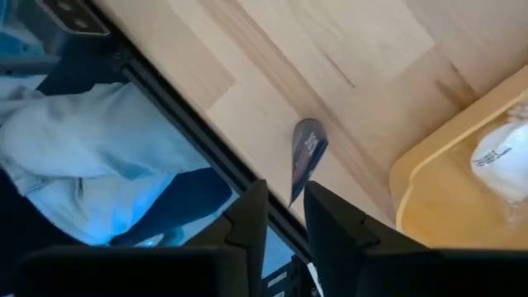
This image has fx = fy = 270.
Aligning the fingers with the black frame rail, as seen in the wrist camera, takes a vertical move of 2 inches up.
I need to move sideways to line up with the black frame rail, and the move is 5 inches left.
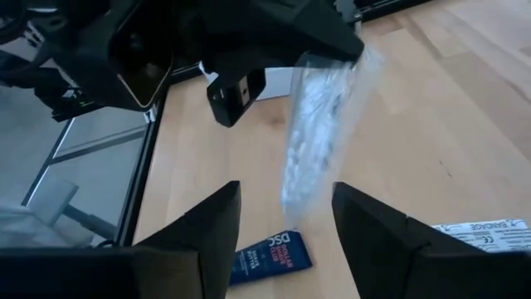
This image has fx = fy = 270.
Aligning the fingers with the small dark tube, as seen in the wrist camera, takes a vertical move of 6 inches down.
